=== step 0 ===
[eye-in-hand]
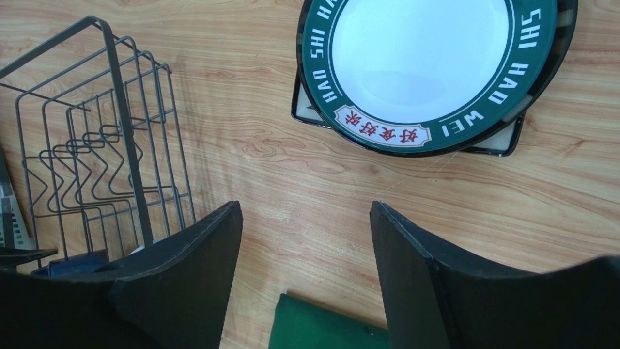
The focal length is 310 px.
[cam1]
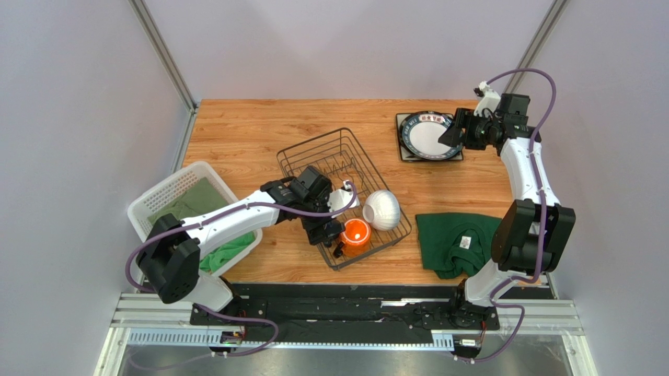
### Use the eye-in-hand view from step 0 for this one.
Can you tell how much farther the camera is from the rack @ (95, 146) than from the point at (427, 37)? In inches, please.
8.2

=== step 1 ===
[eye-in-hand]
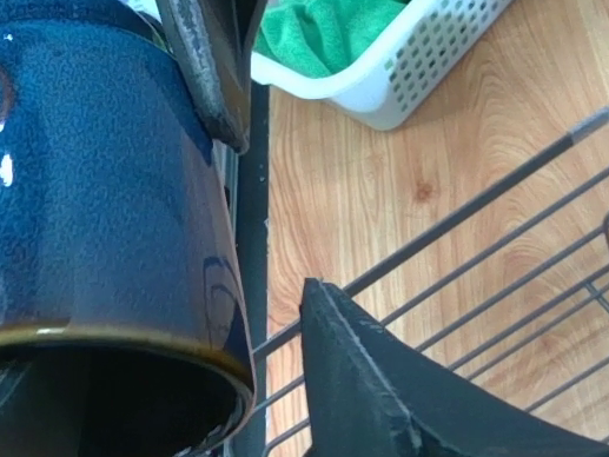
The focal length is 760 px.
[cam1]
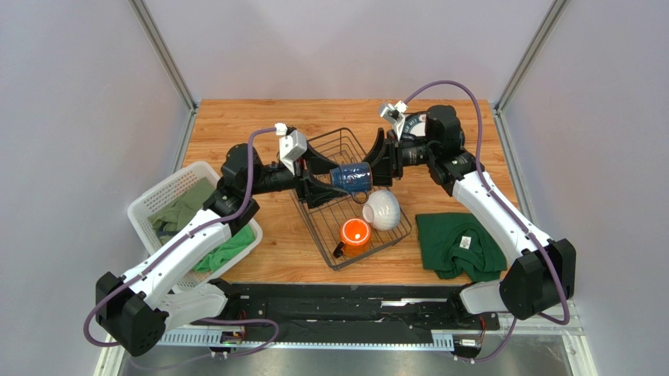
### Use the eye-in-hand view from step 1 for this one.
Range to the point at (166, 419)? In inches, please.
5.3

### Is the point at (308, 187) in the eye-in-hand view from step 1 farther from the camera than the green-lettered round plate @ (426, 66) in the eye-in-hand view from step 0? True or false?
true

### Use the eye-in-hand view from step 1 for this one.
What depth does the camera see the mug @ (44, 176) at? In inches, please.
4.2

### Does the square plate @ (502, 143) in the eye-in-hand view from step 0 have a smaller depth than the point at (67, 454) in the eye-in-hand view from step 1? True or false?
false

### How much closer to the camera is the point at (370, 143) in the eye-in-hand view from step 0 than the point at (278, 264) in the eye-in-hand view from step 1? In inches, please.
10.5

